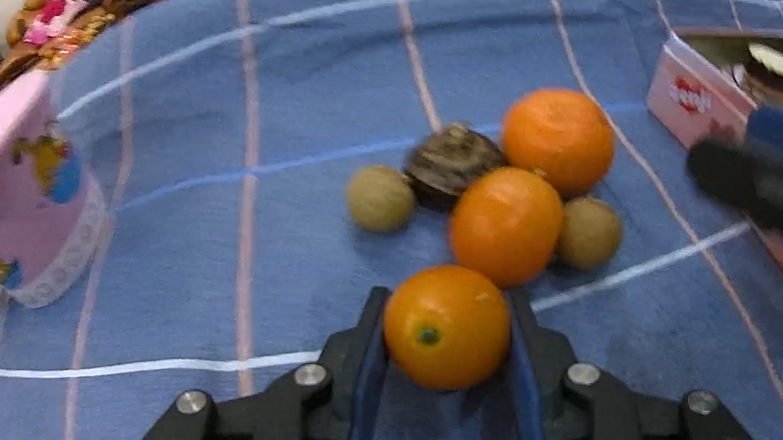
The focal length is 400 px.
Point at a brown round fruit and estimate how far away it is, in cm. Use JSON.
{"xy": [591, 236], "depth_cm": 12.9}
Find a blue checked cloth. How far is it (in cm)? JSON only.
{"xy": [222, 115], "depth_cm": 19.1}
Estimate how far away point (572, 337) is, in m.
0.125
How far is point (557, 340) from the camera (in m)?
0.091
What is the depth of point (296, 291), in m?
0.133
